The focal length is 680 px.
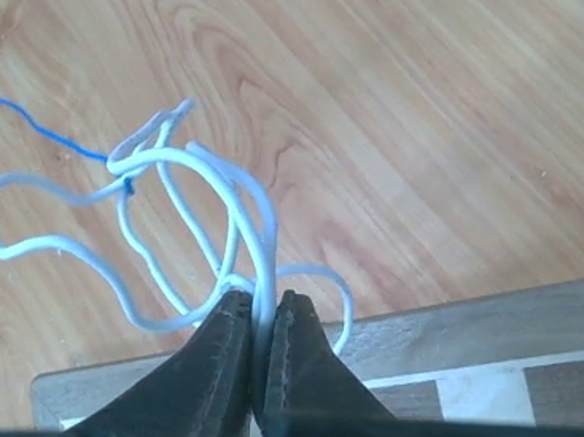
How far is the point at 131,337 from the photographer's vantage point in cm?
33.8

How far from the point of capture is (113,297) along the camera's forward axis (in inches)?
13.57

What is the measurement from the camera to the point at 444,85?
27.2 centimetres

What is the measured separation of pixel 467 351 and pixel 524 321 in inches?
0.88

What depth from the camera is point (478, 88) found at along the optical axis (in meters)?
0.266

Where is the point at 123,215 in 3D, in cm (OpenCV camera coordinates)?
(-8.3, -0.1, 33.5)

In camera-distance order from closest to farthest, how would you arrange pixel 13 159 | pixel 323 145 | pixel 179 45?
1. pixel 323 145
2. pixel 179 45
3. pixel 13 159

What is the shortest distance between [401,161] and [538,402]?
0.349 ft

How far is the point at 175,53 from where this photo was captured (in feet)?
1.103

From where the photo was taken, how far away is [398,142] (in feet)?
0.917

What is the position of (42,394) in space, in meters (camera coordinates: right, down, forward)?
(-0.122, 0.086, 0.330)

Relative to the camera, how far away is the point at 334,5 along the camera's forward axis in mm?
297

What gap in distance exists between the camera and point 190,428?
0.250ft

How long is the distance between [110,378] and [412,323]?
146mm

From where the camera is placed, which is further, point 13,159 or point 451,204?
point 13,159

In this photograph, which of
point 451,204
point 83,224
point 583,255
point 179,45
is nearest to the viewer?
point 583,255

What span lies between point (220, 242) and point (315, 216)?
0.050 m

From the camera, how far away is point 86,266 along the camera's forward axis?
0.354 m

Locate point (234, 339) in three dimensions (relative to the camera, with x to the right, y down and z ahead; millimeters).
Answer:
(-9, 20, 111)

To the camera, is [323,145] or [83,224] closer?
[323,145]

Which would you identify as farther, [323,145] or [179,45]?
[179,45]

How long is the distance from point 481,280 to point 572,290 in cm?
4.2

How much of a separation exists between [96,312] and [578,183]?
0.236m
